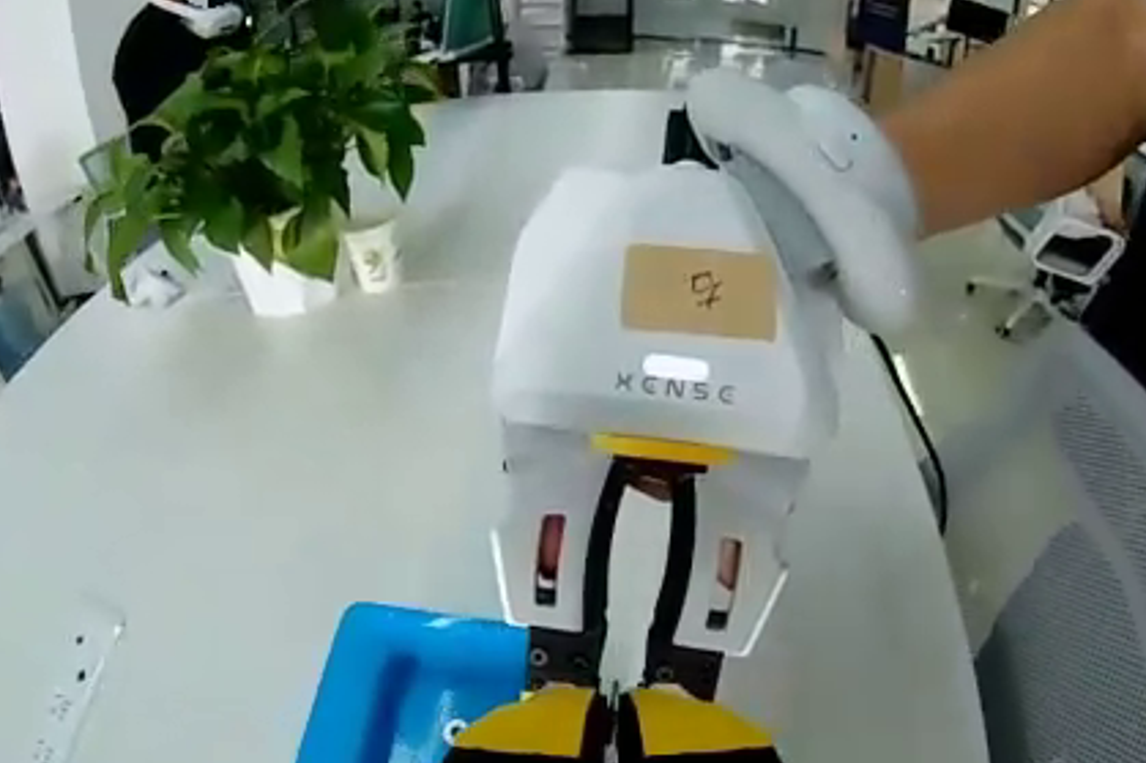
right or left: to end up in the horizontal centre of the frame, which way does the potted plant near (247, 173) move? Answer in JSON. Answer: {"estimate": "right"}
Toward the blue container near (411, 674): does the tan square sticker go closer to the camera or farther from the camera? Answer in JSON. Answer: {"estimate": "farther"}
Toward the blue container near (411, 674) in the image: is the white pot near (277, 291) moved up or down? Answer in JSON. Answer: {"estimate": "down"}
